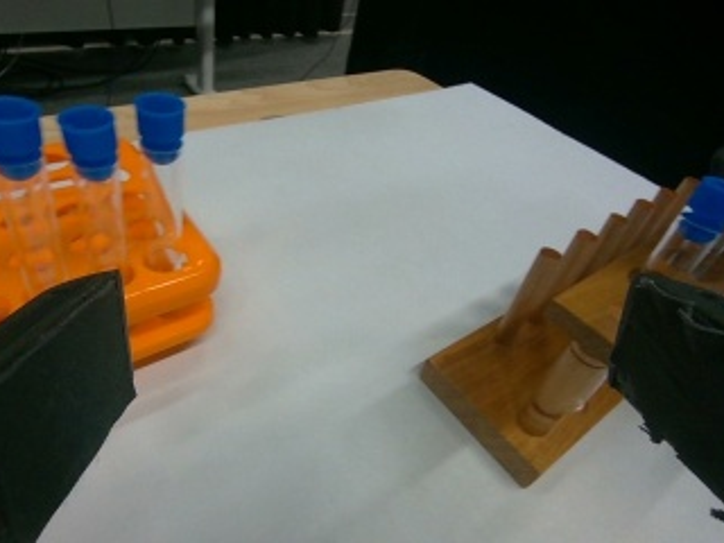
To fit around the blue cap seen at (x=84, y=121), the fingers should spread 14mm.
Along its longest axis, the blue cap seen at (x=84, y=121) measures 23mm.
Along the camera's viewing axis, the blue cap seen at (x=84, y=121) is 148mm out.
